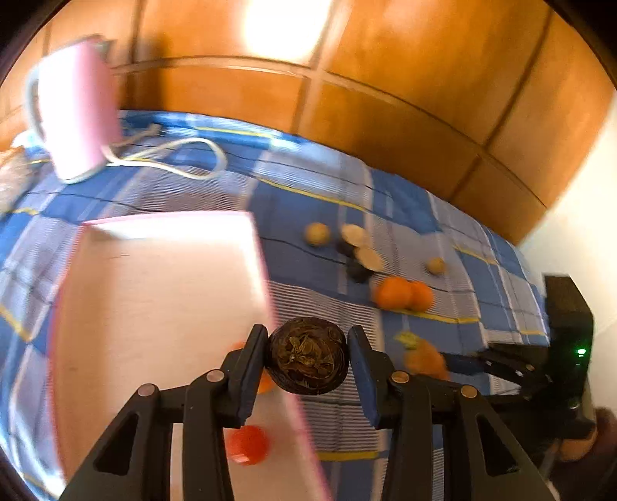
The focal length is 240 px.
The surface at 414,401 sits 2.4 inches from the camera.
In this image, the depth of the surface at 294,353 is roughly 4.1 inches.
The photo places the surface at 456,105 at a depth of 12.0 inches.
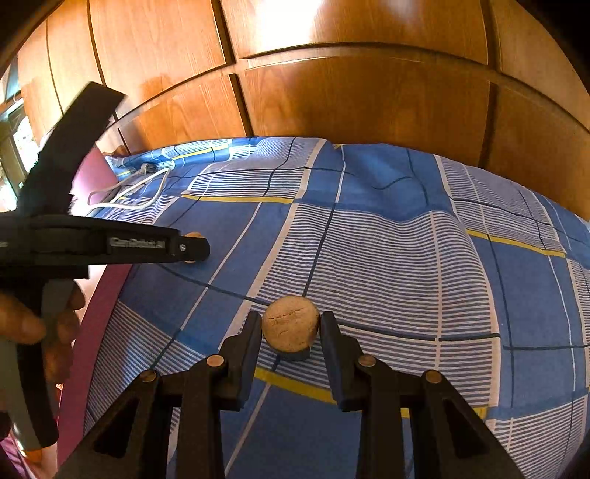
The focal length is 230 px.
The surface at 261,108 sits 12.0 inches from the camera.
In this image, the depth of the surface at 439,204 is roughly 6.6 inches.
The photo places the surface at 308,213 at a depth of 8.1 inches.
